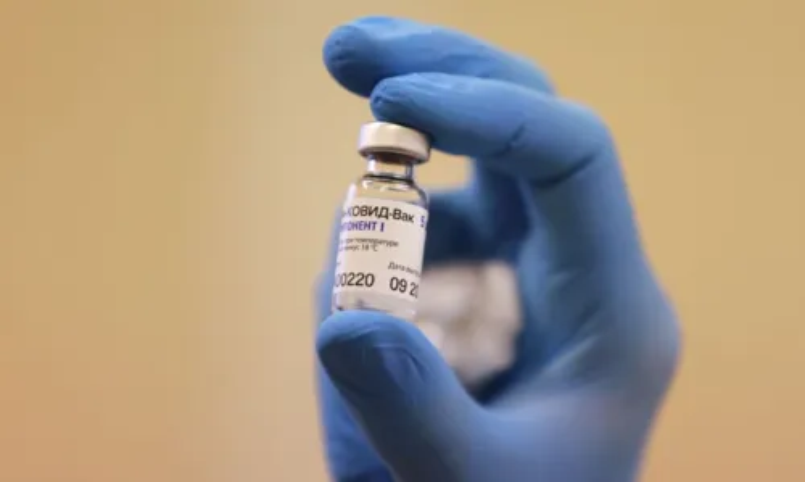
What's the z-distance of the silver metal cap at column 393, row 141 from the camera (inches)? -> 11.0 in.
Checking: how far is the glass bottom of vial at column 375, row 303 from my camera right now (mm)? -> Approximately 273 mm.
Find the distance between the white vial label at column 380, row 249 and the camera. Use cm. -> Around 27.3 cm.
